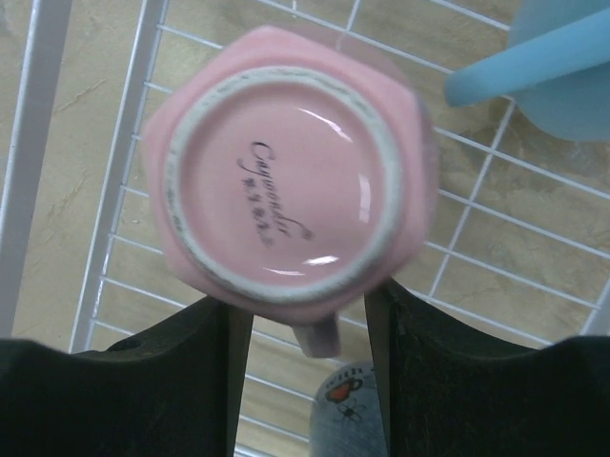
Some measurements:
Does the pink cup at 291,166 fall short of being as far from the camera as the light blue cup at 554,67?
Answer: Yes
In the camera image, the light blue cup at 554,67 is present on which side of the pink cup at 291,166: right or left?
Answer: Right
Tracing a straight line with your finger from the pink cup at 291,166 toward the light blue cup at 554,67, do you move right or left?
Answer: Right
